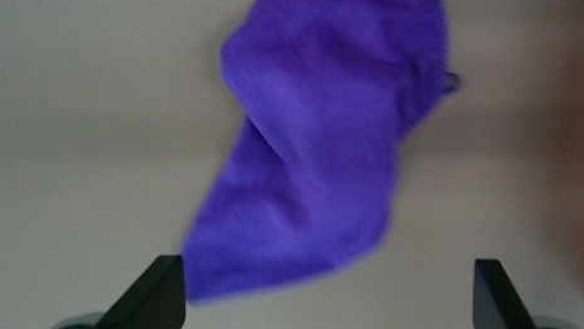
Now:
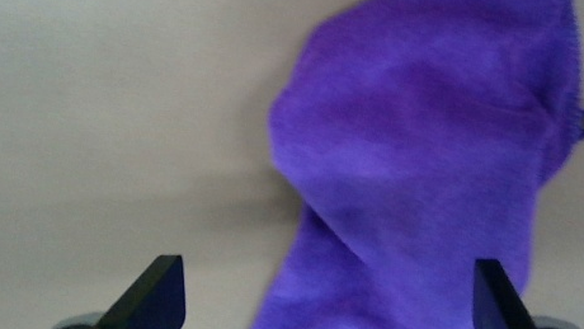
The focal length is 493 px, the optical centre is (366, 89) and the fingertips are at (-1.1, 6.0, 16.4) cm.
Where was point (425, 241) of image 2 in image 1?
[319, 146]
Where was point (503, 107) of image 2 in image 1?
[380, 61]
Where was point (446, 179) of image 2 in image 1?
[333, 104]
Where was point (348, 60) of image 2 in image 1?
[276, 17]
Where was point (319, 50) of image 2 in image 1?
[259, 8]
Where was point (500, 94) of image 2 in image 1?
[379, 52]
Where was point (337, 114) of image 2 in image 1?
[264, 51]
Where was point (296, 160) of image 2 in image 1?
[237, 80]
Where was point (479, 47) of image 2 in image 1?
[367, 18]
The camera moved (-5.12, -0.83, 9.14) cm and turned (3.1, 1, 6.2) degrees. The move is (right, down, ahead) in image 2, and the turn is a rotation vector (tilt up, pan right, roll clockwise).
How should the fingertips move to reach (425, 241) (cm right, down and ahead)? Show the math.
Same point in image 1: (319, 146)
Lens distortion: small
With the camera's turn undone = (319, 146) rotated by (-3.1, -1, -6.2) degrees = (318, 179)
Disparity in x = 318 - 425 = -107 px
Pixels from centre = 318 - 366 = -48 px
Depth = (focal length × move right - pixels from centre × move ahead) / disparity = (493 × (-5.12) - (-48) × 9.14) / (-107) = (-2524.16 - (-438.72)) / (-107) = -2085.44 / (-107) = 19.5 cm
Right of the camera = (x - centre x) × depth / focal length = (425 - 366) × 19.5 / 493 = 2.3 cm
Down from the camera = (y - centre y) × depth / focal length = (241 - 89) × 19.5 / 493 = 6.0 cm
From the fingertips = (right, down, depth) - fingertips = (2.3, 6.0, 19.5) - (-1.1, 6.0, 16.4) = (3.4, 0.0, 3.1) cm
Between the fingers? no
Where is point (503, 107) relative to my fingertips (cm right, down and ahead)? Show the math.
Same point in image 1: (380, 61)
Lens distortion: small
With the camera's turn undone = (380, 61) rotated by (-3.1, -1, -6.2) degrees = (370, 87)
Disparity in x = 370 - 503 = -133 px
Pixels from centre = 370 - 366 = 4 px
Depth = (focal length × move right - pixels from centre × move ahead) / disparity = (493 × (-5.12) - 4 × 9.14) / (-133) = (-2524.16 - 36.56) / (-133) = -2560.72 / (-133) = 19.3 cm
Right of the camera = (x - centre x) × depth / focal length = (503 - 366) × 19.3 / 493 = 5.4 cm
Down from the camera = (y - centre y) × depth / focal length = (107 - 89) × 19.3 / 493 = 0.7 cm
From the fingertips = (right, down, depth) - fingertips = (5.4, 0.7, 19.3) - (-1.1, 6.0, 16.4) = (6.5, -5.3, 2.9) cm
Between the fingers? no
